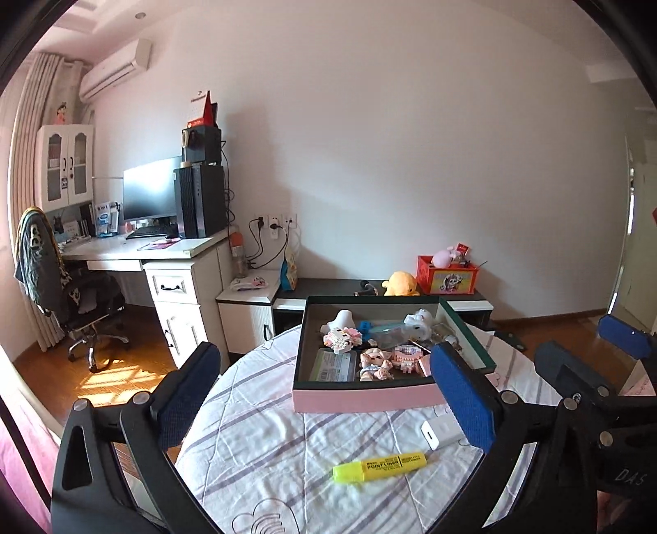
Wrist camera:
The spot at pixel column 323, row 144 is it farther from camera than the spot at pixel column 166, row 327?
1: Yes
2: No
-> 1
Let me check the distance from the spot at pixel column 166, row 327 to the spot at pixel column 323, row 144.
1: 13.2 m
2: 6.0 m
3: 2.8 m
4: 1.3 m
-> 4
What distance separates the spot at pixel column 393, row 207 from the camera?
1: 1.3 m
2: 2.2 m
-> 1
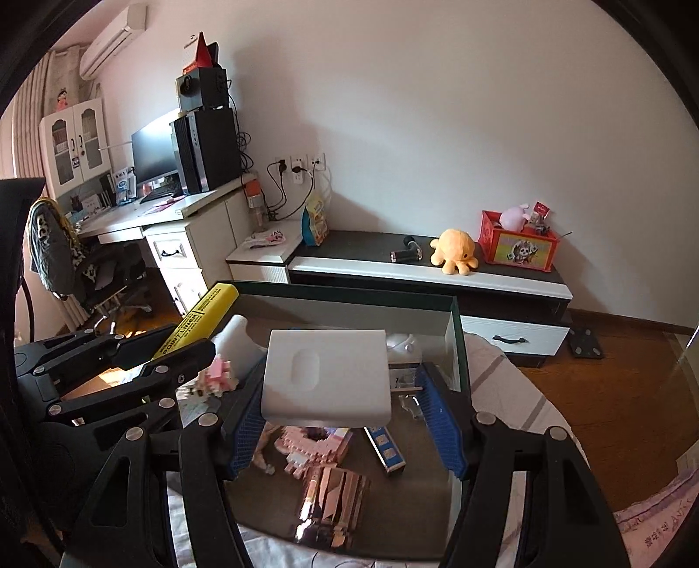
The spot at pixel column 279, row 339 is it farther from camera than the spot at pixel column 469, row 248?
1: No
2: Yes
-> 1
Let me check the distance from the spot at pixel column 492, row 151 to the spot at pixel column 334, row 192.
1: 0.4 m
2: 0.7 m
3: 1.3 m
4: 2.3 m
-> 2
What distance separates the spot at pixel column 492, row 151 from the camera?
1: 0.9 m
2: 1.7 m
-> 1
